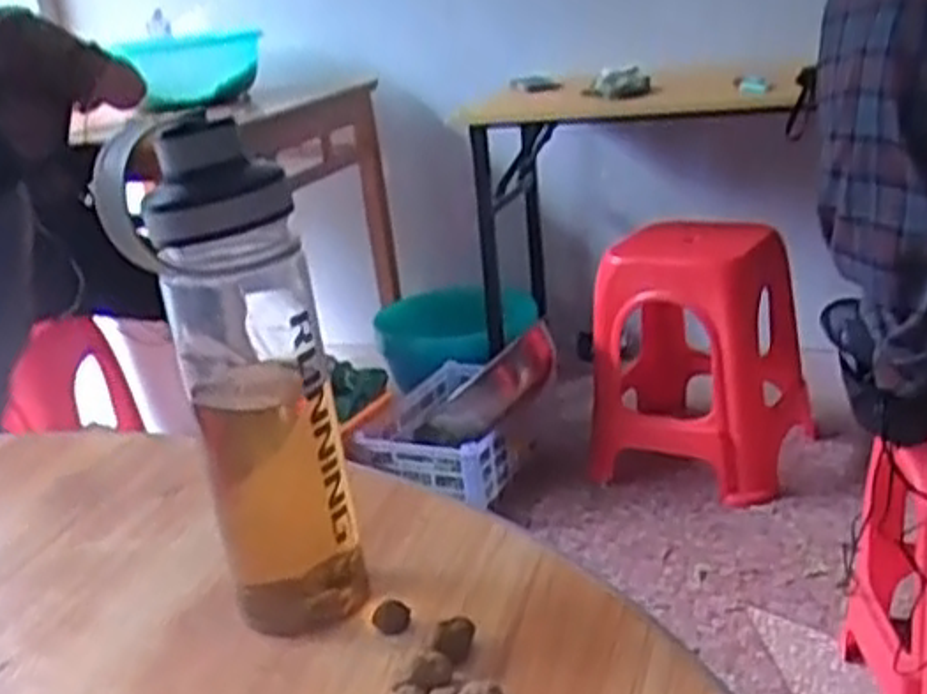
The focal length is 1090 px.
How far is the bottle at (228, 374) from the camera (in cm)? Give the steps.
Endpoints: (164, 113), (350, 615)
True size ≈ 26.2 cm
Size in pixels = √((350 - 164)² + (615 - 113)²) = 535 px
Depth = focal length × true size / size in pixels = 1090 × 26.2 / 535 = 53.4 cm
